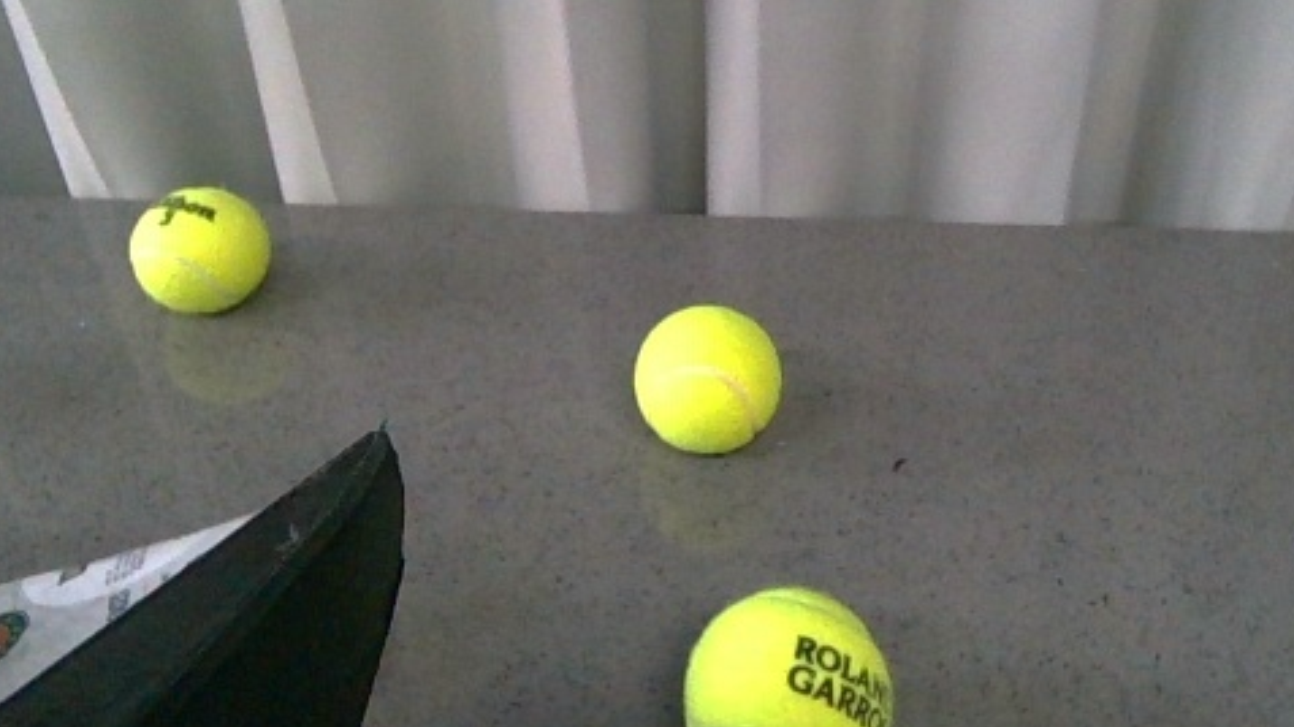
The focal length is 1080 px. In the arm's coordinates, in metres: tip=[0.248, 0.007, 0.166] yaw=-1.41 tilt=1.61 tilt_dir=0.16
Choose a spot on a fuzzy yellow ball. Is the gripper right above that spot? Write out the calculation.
Fuzzy yellow ball: pixel (706, 378)
Where the gripper would land: below the image
Offset right in the image ≈ -0.033 m
Offset up in the image ≈ 0.306 m
Image right, in the arm's axes = (cos(yaw), sin(yaw)) = (cos(-1.41), sin(-1.41)) = (0.160, -0.987)
Image up, in the arm's axes = (-sin(yaw), cos(yaw)) = (0.987, 0.160)
Move = offset right × image right + offset up × image up = -0.033 × (0.160, -0.987) + 0.306 × (0.987, 0.160) = (0.297, 0.082) m
New position = tip + move = (0.248, 0.007) + (0.297, 0.082) = (0.545, 0.089) m
Length of the move = √(0.297² + 0.082²) = 0.308 m
Lined up (within 0.02 m)? 0.308 ≥ 0.02, so no
